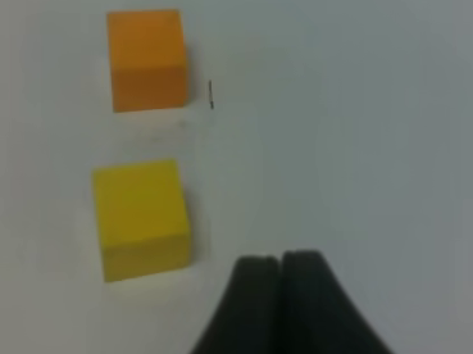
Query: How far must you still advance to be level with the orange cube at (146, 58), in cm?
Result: around 29.4 centimeters
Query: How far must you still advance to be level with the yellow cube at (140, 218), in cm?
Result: around 21.3 centimeters
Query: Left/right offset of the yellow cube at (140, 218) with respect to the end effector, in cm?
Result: left by 4.5 centimeters
